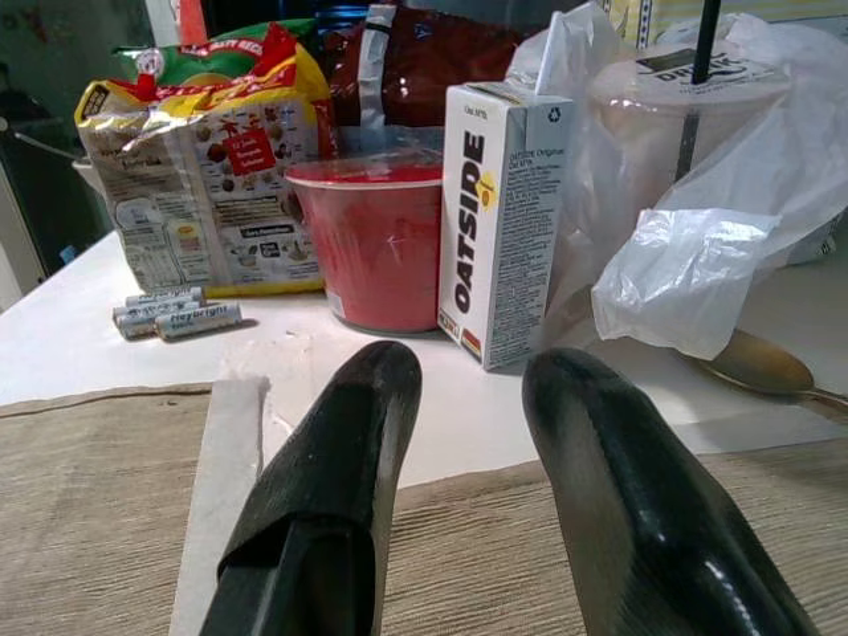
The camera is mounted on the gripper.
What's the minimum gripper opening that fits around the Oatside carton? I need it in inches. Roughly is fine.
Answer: 2 in
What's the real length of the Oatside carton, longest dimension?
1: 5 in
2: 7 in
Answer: 1
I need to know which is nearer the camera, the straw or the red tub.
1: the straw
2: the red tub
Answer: 1
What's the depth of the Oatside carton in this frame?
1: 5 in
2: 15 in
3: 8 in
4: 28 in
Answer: 3
